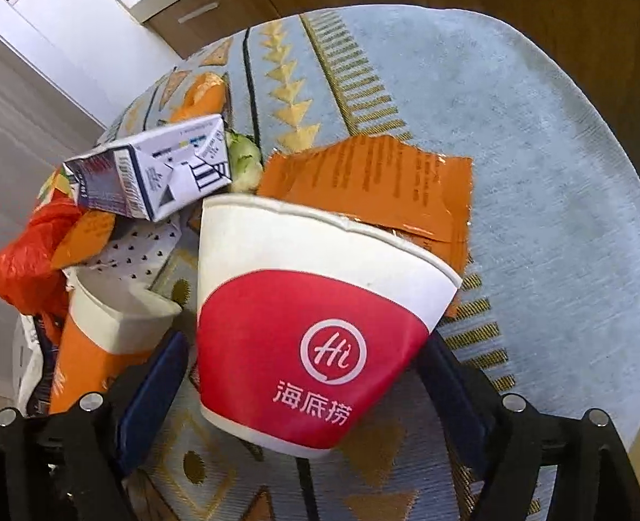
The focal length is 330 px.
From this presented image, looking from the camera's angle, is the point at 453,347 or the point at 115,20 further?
the point at 115,20

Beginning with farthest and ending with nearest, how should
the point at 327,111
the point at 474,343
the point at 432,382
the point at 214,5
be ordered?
1. the point at 214,5
2. the point at 327,111
3. the point at 474,343
4. the point at 432,382

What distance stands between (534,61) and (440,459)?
0.222 m

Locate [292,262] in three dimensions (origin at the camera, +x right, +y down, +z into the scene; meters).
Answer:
(-0.008, 0.001, 0.094)

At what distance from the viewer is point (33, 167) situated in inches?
27.45

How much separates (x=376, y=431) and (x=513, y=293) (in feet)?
0.264

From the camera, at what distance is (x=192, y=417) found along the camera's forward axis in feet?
0.524

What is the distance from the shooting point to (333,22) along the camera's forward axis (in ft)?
0.775

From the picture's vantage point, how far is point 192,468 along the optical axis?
0.148 metres

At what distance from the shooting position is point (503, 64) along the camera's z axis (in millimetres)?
159

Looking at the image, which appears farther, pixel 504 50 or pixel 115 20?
pixel 115 20

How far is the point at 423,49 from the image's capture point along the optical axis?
0.190m

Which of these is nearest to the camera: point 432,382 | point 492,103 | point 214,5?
point 432,382

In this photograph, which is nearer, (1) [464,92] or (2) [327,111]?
(1) [464,92]

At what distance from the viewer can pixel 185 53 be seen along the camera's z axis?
0.660 m

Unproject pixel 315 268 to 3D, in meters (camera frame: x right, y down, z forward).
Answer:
(-0.001, 0.002, 0.093)

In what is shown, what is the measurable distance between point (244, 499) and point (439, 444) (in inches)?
3.78

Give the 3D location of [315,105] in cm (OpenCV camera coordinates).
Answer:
(-0.2, -10.3, 20.5)

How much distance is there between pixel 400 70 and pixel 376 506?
0.795ft

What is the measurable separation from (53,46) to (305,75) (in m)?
0.626

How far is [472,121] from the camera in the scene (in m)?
0.161

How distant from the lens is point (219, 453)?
14.5cm
